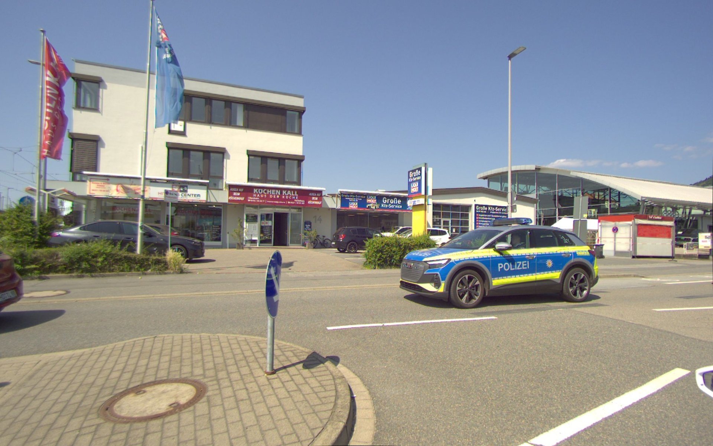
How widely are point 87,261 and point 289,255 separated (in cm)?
890

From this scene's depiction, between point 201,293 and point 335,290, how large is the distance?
3195 mm

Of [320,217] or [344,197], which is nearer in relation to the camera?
[344,197]

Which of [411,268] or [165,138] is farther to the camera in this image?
[165,138]

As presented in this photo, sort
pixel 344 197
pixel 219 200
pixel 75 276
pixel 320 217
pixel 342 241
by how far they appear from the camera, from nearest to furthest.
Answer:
pixel 75 276
pixel 342 241
pixel 219 200
pixel 344 197
pixel 320 217

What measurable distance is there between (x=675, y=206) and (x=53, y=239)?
45.2 metres

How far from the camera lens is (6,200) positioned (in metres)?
13.5

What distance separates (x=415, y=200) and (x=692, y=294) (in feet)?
31.1

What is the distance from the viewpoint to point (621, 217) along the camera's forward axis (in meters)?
24.4

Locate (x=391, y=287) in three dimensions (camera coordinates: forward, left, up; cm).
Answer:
(978, -87, -159)

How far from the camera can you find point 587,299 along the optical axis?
8.12 m

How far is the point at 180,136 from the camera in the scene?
78.3 ft

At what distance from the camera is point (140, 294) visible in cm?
835

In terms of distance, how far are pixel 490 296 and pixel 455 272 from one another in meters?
1.53

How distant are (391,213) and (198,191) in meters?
17.5

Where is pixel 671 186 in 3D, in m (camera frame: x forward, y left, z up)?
(41.02, -35.02, 4.25)

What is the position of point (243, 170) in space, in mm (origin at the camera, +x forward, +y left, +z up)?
(25258, 7990, 3689)

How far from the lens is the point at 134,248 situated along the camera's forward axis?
1084cm

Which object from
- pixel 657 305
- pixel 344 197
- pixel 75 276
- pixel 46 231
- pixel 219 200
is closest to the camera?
pixel 657 305

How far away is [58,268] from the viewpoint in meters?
9.95

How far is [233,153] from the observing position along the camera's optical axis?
986 inches

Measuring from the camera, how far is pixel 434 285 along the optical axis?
7030 millimetres
